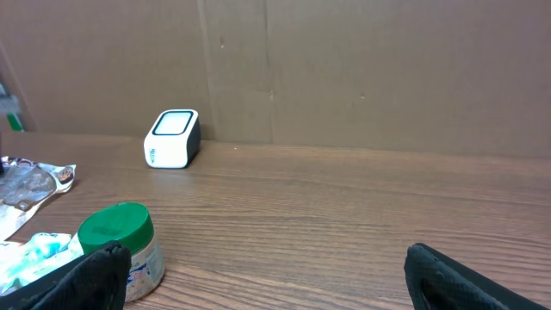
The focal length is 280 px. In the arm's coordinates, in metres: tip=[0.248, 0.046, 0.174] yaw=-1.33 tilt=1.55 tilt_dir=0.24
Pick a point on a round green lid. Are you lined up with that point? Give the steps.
Round green lid: pixel (121, 223)
Spot straight below the gripper: below the image
Gap right in the image ≈ -0.156 m
Gap up in the image ≈ 0.149 m
Image right, in the arm's axes = (cos(yaw), sin(yaw)) = (cos(-1.33), sin(-1.33)) = (0.238, -0.971)
Image up, in the arm's axes = (-sin(yaw), cos(yaw)) = (0.971, 0.238)
Move = gap right * image right + gap up * image up = -0.156 * (0.238, -0.971) + 0.149 * (0.971, 0.238) = (0.108, 0.187) m
New position = tip + move = (0.248, 0.046) + (0.108, 0.187) = (0.356, 0.233) m
Distance to move = sqrt(0.108^2 + 0.187^2) = 0.216 m
Lined up (within 0.02 m)? 0.216 >= 0.02, so no
